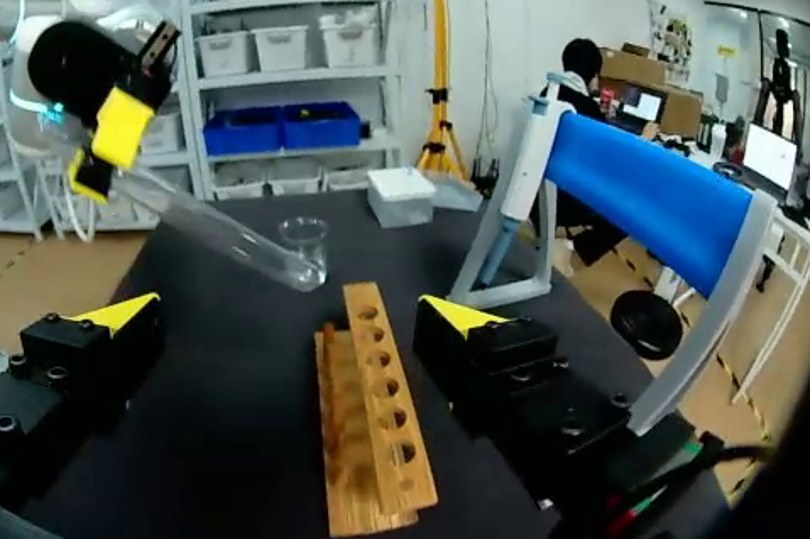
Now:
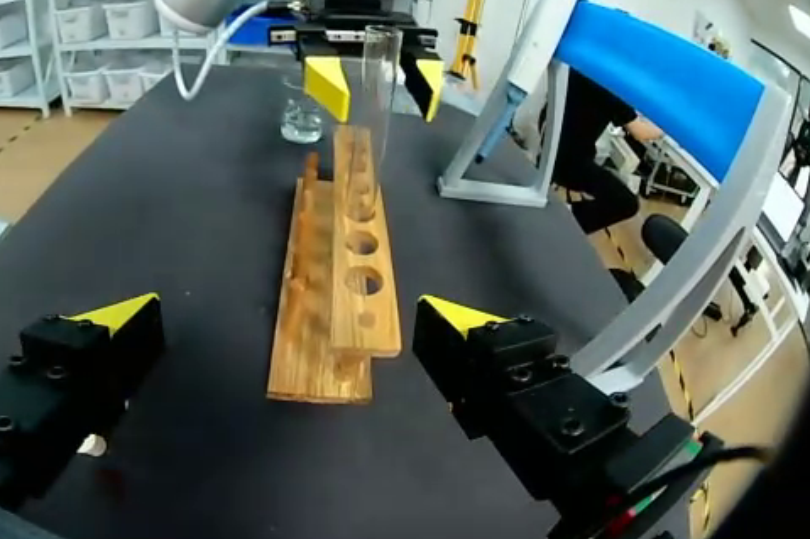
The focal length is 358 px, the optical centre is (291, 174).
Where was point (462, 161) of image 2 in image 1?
[466, 280]
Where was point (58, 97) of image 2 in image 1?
[48, 220]
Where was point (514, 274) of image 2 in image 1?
hidden
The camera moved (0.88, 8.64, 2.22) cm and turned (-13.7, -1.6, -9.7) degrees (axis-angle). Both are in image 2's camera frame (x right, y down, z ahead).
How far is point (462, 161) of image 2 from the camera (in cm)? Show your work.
Same point in image 1: (466, 280)
Lens distortion: too large to triangulate
Depth by eye ≈ 38.6 cm
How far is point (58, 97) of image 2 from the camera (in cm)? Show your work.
Same point in image 1: (48, 220)
Lens distortion: too large to triangulate
Depth by eye ≈ 232.2 cm
